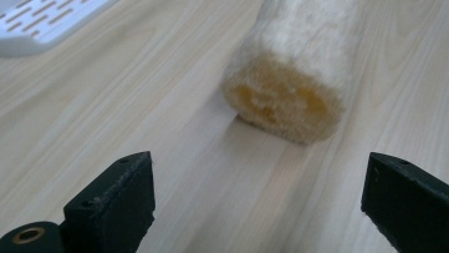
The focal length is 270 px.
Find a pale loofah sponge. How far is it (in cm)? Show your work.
Position in the image: (286, 80)
Edges: (240, 47), (351, 76)
Apparent size = √((351 − 240)² + (76 − 47)²) = 115 px
Real size ≈ 5.1 cm
Depth = focal length × real size ÷ apparent size = 270 × 5.1 ÷ 115 = 12.0 cm
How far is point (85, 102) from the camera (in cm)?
16.7
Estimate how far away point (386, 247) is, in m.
0.13
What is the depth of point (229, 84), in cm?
13.5
